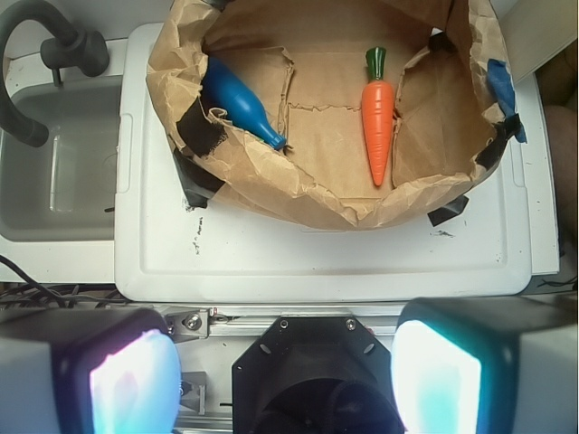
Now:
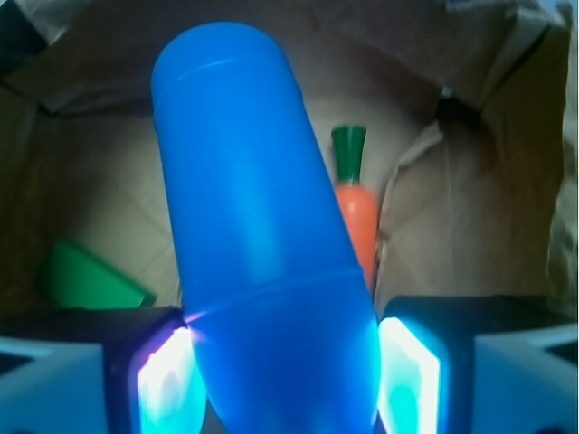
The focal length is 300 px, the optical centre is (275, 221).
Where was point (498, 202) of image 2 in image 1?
[467, 92]
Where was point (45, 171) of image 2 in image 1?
hidden
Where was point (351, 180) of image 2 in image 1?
[378, 78]
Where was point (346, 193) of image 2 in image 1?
[375, 84]
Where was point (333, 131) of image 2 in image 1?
[366, 53]
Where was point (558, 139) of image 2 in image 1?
[469, 26]
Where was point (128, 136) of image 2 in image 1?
[246, 62]
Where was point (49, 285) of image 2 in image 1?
hidden
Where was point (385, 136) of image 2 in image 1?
[398, 60]
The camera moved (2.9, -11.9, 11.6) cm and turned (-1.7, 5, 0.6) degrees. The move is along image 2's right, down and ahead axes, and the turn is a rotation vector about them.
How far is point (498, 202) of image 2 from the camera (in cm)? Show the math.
Same point in image 1: (467, 92)
Lens distortion: too large to triangulate
Estimated depth ≈ 15.9 cm
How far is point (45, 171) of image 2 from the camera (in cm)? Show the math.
Same point in image 1: hidden, so can't triangulate
Estimated depth ≈ 16.4 cm
